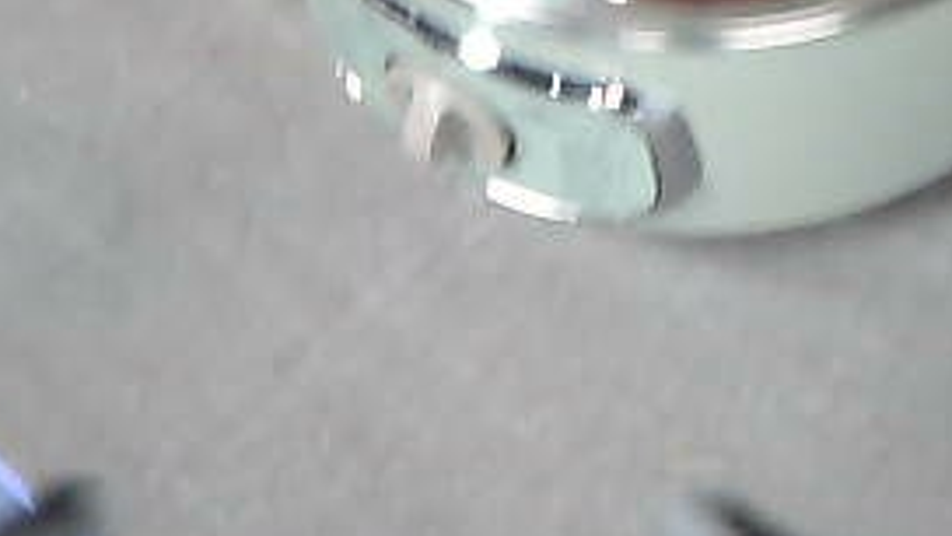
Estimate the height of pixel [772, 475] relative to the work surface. Its height is 0 millimeters.
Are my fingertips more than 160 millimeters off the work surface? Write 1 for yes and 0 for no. 1.
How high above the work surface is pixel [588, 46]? Its height is 129 millimeters.
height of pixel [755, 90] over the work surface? Its height is 114 millimeters.
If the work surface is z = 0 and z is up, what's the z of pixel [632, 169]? Its height is 84 millimeters.
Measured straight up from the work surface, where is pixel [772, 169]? Its height is 71 millimeters.
